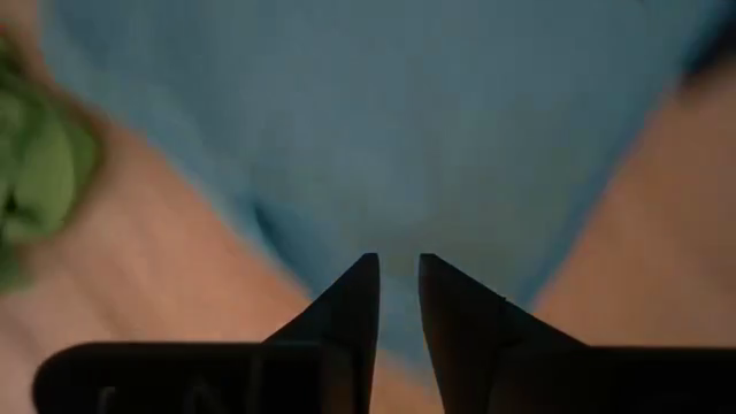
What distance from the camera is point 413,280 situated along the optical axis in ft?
0.569

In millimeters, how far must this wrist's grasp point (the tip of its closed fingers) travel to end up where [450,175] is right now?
68

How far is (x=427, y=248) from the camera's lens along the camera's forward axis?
0.170 m

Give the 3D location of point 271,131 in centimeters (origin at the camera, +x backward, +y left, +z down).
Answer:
(-18.5, 4.9, -3.9)

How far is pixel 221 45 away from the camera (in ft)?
0.611

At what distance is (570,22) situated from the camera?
14.1 cm

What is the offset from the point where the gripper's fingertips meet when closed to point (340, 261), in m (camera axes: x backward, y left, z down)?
(-0.074, 0.025, 0.006)

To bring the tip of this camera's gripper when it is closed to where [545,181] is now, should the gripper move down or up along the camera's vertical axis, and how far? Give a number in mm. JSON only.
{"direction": "up", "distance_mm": 31}

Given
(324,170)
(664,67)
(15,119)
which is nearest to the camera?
(664,67)

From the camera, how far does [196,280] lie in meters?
0.212

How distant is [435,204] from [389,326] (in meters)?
0.063

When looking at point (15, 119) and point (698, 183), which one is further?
point (15, 119)

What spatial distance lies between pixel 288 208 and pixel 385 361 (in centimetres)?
9.0

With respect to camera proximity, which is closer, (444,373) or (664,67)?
(444,373)

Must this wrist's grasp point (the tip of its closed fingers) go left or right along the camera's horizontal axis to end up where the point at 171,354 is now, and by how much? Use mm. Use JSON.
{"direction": "left", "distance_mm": 29}

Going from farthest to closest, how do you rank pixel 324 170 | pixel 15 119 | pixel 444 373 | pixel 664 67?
1. pixel 15 119
2. pixel 324 170
3. pixel 664 67
4. pixel 444 373

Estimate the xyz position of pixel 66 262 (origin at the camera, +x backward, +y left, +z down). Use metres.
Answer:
(-0.241, 0.200, 0.034)

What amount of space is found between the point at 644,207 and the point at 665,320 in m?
0.046

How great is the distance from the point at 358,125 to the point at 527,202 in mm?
82

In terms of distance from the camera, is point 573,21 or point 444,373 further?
point 573,21

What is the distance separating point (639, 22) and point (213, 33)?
187 mm

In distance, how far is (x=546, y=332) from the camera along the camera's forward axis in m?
0.062

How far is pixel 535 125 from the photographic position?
0.493ft

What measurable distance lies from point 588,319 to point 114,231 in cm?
26.0

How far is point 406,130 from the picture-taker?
6.56 inches

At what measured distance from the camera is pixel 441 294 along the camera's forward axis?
0.082m

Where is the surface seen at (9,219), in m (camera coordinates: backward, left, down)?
(-0.231, 0.227, 0.005)
